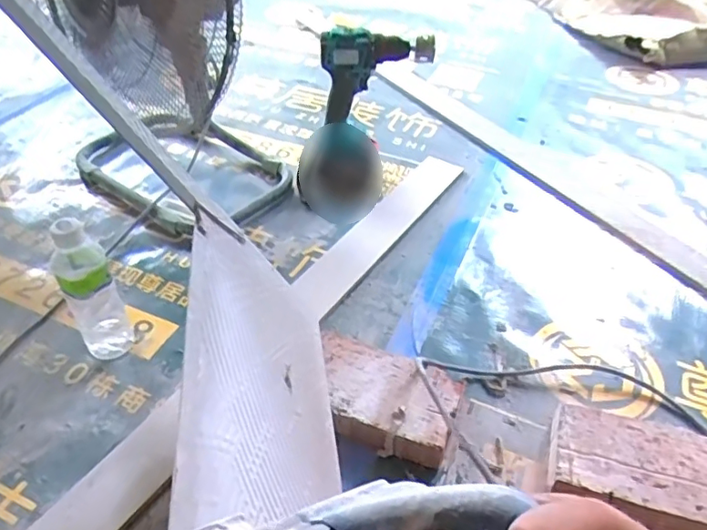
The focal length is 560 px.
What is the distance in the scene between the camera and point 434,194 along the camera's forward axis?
3.395ft

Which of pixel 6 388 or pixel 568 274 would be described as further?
pixel 568 274

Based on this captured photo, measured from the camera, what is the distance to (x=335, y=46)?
838 mm

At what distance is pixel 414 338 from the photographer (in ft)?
2.533

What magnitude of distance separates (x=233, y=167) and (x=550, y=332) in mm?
634

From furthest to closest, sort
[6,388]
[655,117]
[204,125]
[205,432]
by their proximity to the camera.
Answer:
[655,117]
[204,125]
[6,388]
[205,432]

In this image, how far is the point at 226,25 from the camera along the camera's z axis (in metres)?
0.695

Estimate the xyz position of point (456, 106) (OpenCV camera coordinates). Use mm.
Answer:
(230, -353, 1253)

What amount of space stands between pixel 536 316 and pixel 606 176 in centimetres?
43.8

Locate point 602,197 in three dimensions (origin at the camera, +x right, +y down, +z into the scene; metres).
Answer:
(0.462, -0.126, 1.045)

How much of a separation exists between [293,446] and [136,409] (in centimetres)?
26.6

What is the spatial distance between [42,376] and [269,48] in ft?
3.336

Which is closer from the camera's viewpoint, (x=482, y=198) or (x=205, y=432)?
(x=205, y=432)

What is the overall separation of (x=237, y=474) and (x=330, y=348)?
298mm

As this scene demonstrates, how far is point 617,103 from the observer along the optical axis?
131.6 centimetres

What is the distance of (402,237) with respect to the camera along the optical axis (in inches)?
37.35

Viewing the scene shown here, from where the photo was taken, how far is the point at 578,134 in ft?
3.968

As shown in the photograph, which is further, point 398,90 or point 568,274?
point 398,90

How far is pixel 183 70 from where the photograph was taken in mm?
943

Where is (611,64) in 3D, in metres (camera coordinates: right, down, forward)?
(0.675, -0.525, 1.472)

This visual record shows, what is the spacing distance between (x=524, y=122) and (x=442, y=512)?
3.594 feet

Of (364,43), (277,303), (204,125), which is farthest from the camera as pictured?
(204,125)

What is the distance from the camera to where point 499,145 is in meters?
1.191
